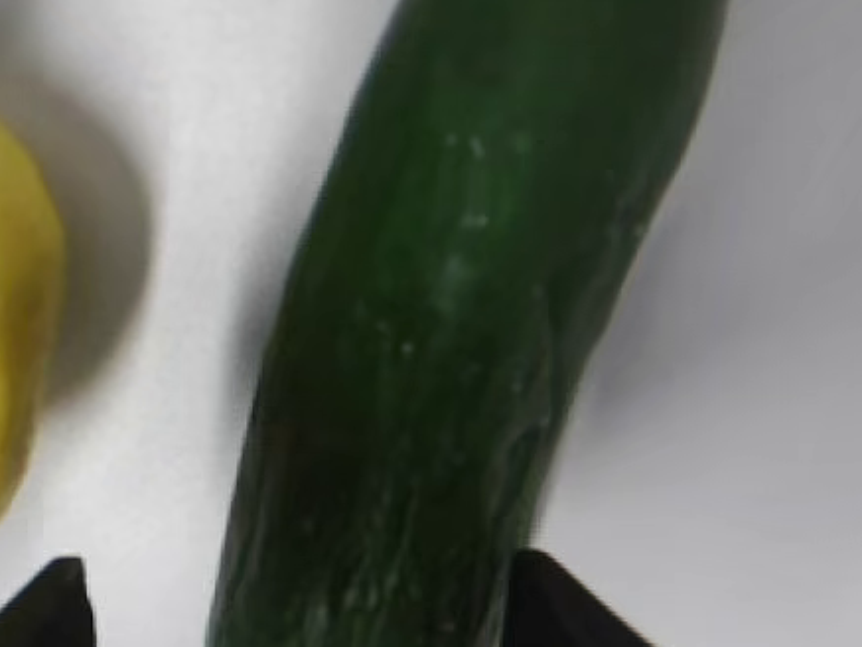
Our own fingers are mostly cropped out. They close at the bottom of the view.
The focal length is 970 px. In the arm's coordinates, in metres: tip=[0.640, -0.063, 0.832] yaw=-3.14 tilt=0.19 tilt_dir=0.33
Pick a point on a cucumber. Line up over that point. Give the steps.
Cucumber: at (444, 415)
Spot straight below the gripper: (290, 621)
Error right in the image ≈ 0.016 m
Error up in the image ≈ 0.031 m
Image right, in the arm's axes = (cos(yaw), sin(yaw)) = (cos(-3.14), sin(-3.14)) = (-1.000, -0.002)
Image up, in the arm's axes = (-sin(yaw), cos(yaw)) = (0.002, -1.000)
Move = error right · image right + error up · image up = 0.016 · (-1.000, -0.002) + 0.031 · (0.002, -1.000) = (-0.016, -0.031) m
New position = tip + move = (0.640, -0.063) + (-0.016, -0.031) = (0.624, -0.094) m
Distance to move = √((-0.016)² + (-0.031)²) = 0.035 m
Lined up already (within 0.02 m)? 0.035 ≥ 0.02, so no
